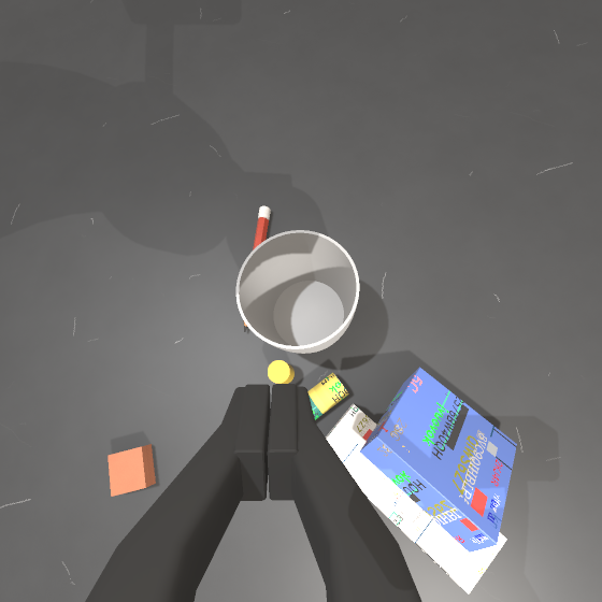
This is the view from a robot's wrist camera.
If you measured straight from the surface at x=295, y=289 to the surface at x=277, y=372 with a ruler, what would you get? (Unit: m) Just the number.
0.077
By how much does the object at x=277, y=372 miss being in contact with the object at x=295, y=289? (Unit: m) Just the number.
0.009
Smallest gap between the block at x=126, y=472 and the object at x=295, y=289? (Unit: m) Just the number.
0.136
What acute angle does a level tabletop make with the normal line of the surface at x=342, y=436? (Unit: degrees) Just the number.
90
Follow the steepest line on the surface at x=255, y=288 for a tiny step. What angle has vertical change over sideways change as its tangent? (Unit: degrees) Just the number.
86
